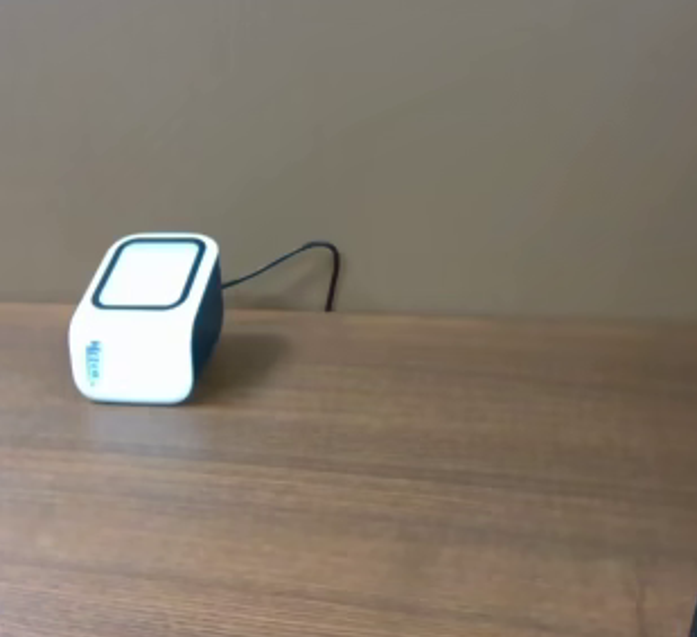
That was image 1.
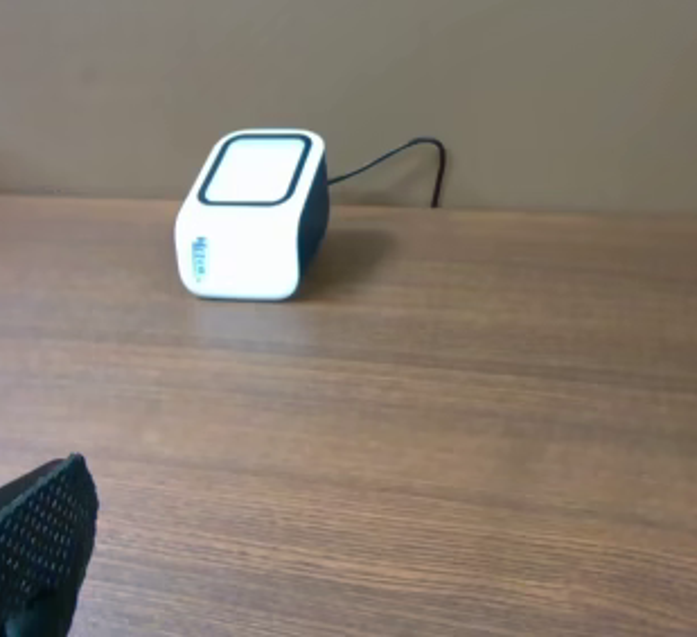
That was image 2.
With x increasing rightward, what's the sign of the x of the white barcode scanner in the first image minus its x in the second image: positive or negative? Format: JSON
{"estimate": "negative"}
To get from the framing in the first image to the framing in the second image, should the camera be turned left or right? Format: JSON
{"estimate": "left"}
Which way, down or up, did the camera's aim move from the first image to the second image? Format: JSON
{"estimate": "down"}
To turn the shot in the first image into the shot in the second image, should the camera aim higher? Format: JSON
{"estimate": "no"}
